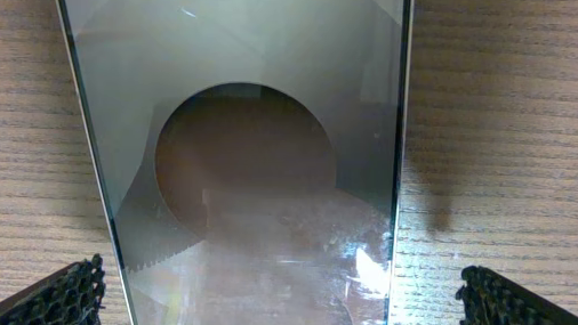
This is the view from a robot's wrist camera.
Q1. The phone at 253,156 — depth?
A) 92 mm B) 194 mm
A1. A)

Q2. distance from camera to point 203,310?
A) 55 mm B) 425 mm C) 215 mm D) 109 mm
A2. D)

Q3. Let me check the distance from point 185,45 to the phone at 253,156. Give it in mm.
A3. 30 mm

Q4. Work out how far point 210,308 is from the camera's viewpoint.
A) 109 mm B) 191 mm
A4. A)

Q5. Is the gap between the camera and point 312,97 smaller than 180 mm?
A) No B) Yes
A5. B)

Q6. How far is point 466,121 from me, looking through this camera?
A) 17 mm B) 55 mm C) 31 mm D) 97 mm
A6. D)

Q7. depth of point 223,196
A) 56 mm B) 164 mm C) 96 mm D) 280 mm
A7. C)

